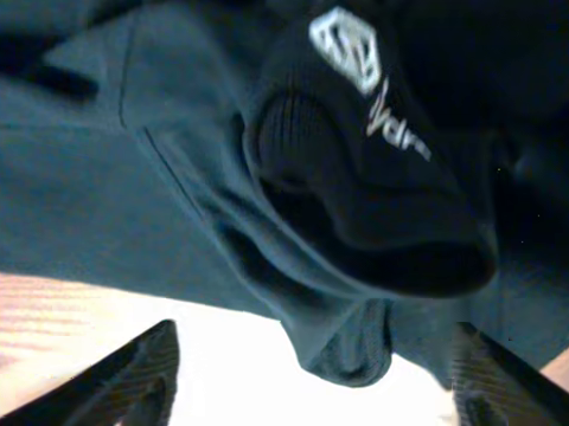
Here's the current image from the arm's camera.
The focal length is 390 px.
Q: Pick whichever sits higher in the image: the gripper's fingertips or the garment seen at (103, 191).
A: the garment seen at (103, 191)
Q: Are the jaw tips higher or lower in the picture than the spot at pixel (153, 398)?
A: higher
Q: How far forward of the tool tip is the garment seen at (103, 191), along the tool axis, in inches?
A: 3.9
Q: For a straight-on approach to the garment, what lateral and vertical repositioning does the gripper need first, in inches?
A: left by 4.1 / up by 0.1
